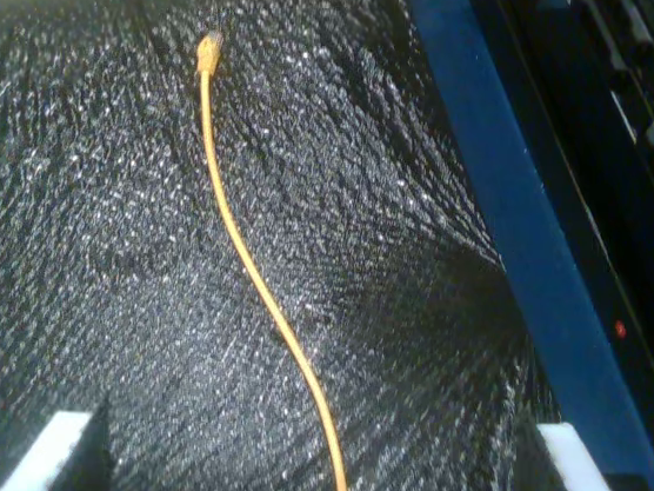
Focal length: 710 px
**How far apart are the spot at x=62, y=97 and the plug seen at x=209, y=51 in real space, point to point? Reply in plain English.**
0.113 m

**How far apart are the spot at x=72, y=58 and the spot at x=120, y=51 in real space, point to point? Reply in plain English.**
0.035 m

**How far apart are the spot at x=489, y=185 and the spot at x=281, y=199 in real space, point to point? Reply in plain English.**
0.180 m

